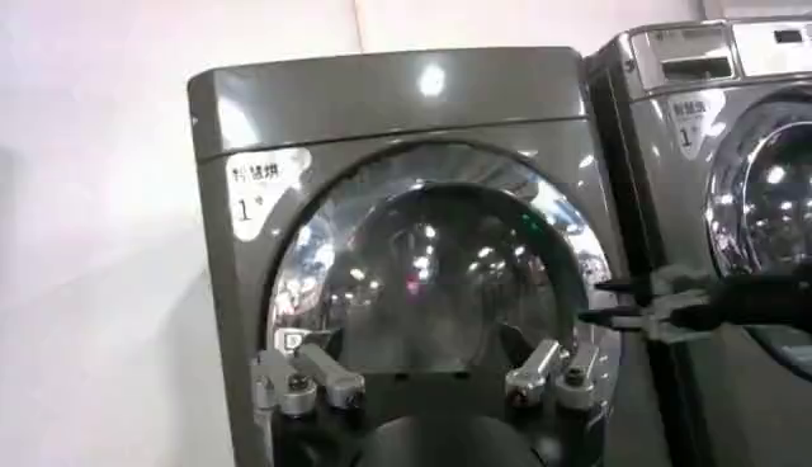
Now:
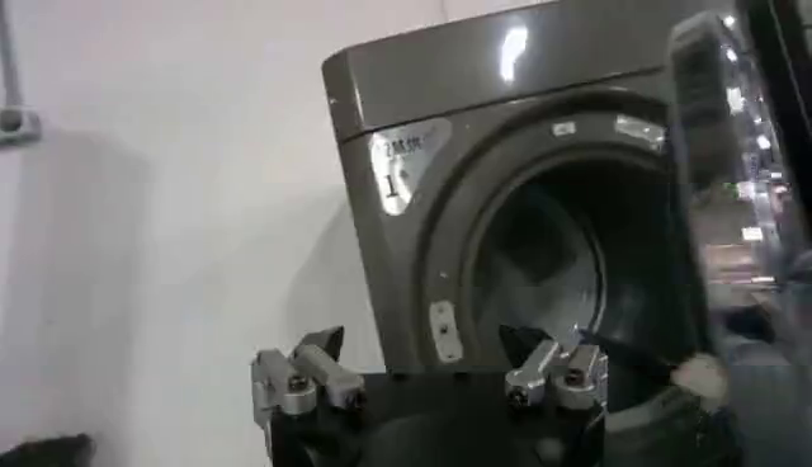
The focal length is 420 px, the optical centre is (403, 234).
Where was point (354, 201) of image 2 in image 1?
[207, 224]
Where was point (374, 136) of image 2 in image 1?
[232, 159]
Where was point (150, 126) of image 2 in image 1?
[28, 120]
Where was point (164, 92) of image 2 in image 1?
[50, 86]
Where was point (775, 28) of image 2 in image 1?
[612, 100]
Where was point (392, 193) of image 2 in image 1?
[245, 217]
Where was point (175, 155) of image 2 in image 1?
[57, 155]
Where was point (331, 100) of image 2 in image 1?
[194, 119]
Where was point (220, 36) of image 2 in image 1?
[123, 36]
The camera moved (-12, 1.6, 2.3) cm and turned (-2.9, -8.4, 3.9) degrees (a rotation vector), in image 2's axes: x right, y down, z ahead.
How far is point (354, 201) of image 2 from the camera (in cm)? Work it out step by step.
In image 1: (207, 224)
Lens distortion: small
With the camera's turn undone = (207, 224) rotated by (2.9, 8.4, -3.9) degrees = (276, 214)
Shift in x = 276 - 354 = -78 px
Pixels from centre = 276 - 403 = -127 px
Depth = (focal length · move right - pixels from centre · move ahead) / shift = (420 · (-12) - (-127) · 2.3) / (-78) = (-5040 - (-292.1)) / (-78) = -4747.9 / (-78) = 60.9 cm
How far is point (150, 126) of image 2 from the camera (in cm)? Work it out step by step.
In image 1: (28, 120)
Lens distortion: small
With the camera's turn undone = (28, 120) rotated by (2.9, 8.4, -3.9) degrees = (116, 132)
Shift in x = 116 - 150 = -34 px
Pixels from centre = 116 - 403 = -287 px
Depth = (focal length · move right - pixels from centre · move ahead) / shift = (420 · (-12) - (-287) · 2.3) / (-34) = (-5040 - (-660.1)) / (-34) = -4379.9 / (-34) = 128.8 cm
